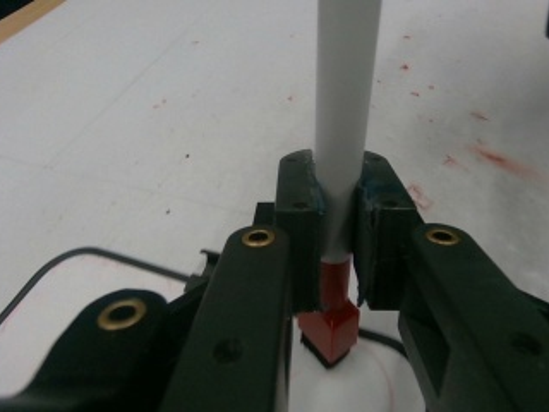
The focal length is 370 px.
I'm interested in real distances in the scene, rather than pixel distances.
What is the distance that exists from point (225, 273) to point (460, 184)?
13.7cm

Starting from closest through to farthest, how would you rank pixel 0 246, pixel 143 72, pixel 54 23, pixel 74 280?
pixel 74 280 → pixel 0 246 → pixel 143 72 → pixel 54 23

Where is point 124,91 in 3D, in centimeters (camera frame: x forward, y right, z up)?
(25.6, -9.9, 7.6)

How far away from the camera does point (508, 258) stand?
0.442 feet

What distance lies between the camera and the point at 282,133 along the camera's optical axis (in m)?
0.20

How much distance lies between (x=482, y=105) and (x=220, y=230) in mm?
153

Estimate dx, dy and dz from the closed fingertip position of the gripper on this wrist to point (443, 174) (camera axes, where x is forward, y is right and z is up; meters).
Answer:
(0.059, 0.063, 0.010)

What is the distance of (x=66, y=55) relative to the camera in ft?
0.99

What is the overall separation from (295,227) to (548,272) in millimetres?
112

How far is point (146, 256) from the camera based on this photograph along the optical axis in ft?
0.54

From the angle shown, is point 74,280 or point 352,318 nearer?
point 352,318

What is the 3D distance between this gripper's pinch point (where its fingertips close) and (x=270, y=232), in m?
0.04

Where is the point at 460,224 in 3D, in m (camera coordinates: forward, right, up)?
(0.148, 0.077, -0.008)

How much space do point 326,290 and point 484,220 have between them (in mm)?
90

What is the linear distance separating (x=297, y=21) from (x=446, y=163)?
0.18m

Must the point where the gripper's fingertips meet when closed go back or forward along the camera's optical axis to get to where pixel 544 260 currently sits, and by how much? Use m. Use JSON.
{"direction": "forward", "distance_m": 0.025}

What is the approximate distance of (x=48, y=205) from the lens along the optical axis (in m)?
0.20

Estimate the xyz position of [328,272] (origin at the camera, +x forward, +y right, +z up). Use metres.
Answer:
(0.097, 0.014, -0.017)

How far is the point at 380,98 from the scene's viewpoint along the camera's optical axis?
209mm

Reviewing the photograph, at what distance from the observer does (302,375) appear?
12.0 centimetres

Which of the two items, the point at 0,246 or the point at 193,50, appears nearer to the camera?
the point at 0,246

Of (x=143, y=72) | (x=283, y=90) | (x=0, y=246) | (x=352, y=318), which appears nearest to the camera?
(x=352, y=318)

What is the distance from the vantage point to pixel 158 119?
22.9 centimetres

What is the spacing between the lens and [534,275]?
12.9cm

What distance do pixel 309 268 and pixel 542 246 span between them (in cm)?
11.3

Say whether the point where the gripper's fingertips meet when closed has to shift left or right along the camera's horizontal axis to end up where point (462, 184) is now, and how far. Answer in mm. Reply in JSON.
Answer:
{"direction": "right", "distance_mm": 69}

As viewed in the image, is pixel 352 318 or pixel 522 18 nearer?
pixel 352 318
